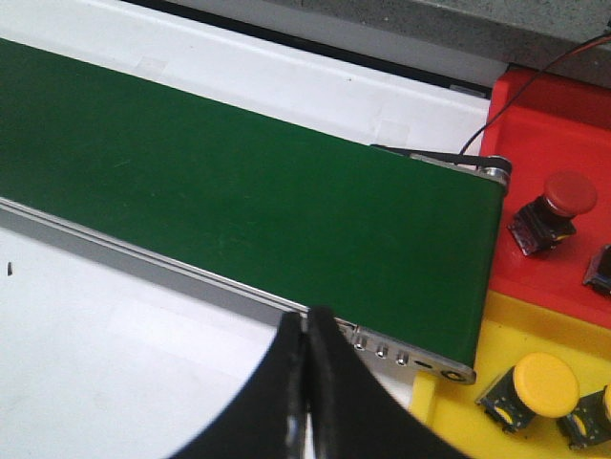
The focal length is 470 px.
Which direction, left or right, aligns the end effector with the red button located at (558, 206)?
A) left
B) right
B) right
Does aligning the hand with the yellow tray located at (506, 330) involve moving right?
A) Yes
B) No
A) Yes
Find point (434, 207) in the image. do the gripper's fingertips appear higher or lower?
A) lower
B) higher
A) lower
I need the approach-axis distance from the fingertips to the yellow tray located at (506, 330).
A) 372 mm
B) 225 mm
B) 225 mm
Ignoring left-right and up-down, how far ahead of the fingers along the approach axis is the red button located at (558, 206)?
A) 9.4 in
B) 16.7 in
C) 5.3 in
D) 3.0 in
A) 9.4 in
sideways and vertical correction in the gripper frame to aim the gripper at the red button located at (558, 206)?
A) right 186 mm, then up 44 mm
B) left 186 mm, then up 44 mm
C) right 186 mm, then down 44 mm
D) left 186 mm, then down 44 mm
C) right 186 mm, then down 44 mm
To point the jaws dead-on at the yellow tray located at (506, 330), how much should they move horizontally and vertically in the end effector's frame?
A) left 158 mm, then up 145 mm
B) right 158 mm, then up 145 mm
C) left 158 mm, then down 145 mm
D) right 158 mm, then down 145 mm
D) right 158 mm, then down 145 mm
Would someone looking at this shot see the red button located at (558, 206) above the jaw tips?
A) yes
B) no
A) yes
